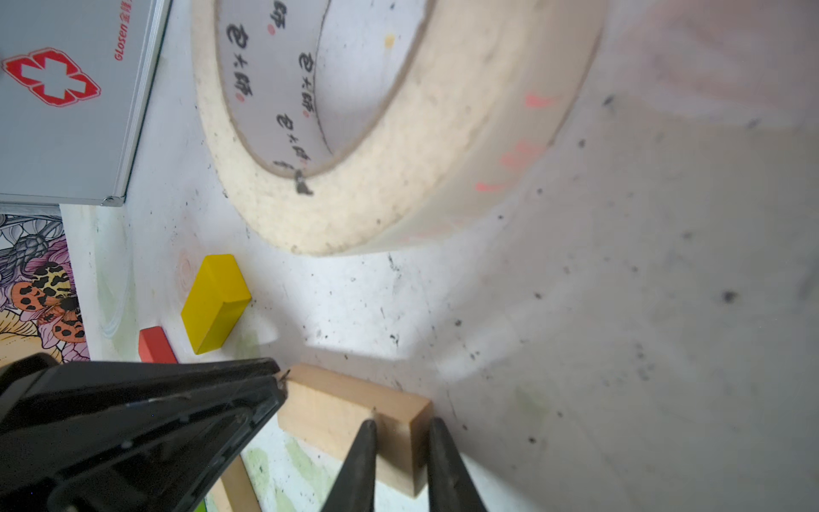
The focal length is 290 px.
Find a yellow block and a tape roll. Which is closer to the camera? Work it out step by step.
Yellow block: at (217, 301), depth ≈ 15.4 cm
Tape roll: at (405, 100), depth ≈ 5.2 cm
Compare the depths: 5.2 < 15.4
Answer: tape roll
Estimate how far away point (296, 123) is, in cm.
10.5
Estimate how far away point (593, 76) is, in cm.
6.5
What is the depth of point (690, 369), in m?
0.061
